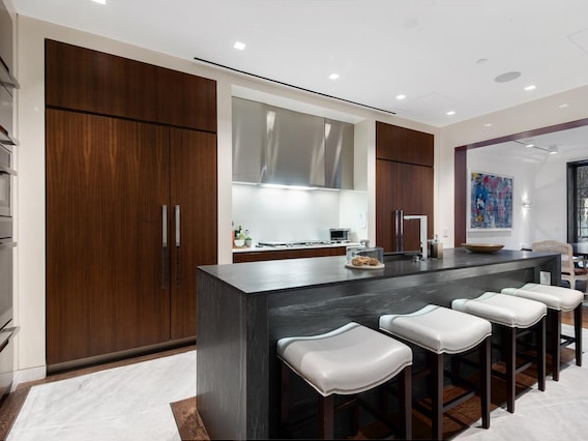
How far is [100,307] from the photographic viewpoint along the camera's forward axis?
2697 millimetres

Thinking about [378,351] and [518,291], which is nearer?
[378,351]

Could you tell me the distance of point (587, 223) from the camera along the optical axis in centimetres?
715

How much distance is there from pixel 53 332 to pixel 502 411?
324 centimetres

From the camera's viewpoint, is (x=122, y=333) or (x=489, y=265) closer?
(x=489, y=265)

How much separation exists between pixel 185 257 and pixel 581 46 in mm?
4052

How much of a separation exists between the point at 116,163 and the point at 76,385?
5.72 ft

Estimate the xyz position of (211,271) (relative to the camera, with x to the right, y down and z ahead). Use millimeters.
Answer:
(-452, 282, 1779)

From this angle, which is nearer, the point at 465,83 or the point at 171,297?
the point at 171,297

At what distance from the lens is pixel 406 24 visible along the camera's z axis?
2.52 meters

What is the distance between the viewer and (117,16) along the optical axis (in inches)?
97.6

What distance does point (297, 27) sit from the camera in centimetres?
259

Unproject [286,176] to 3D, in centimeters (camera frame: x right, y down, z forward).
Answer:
(-10, -57, 413)

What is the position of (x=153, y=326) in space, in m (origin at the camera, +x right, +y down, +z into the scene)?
(-1.26, 0.96, 2.92)

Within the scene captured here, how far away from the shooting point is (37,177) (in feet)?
8.16

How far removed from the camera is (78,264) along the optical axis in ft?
8.58

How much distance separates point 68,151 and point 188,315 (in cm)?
173

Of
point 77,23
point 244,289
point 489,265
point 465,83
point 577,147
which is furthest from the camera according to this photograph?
point 577,147

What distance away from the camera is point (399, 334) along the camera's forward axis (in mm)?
1733

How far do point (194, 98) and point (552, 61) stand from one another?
3.51 meters

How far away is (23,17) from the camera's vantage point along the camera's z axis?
2.47 m

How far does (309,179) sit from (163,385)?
288 cm

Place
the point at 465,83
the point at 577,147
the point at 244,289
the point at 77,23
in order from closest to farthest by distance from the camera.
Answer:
1. the point at 244,289
2. the point at 77,23
3. the point at 465,83
4. the point at 577,147
